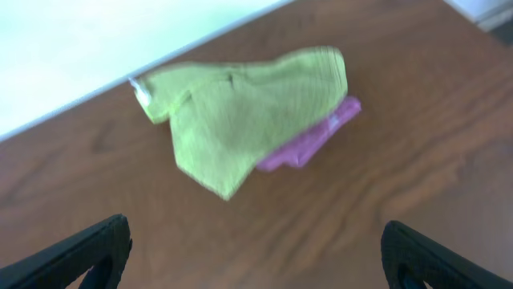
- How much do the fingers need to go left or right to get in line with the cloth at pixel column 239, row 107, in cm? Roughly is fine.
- 2 centimetres left.
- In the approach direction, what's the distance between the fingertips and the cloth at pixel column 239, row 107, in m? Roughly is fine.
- 0.22 metres.
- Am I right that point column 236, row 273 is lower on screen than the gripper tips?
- Yes.
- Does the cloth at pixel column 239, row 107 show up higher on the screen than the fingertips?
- Yes.
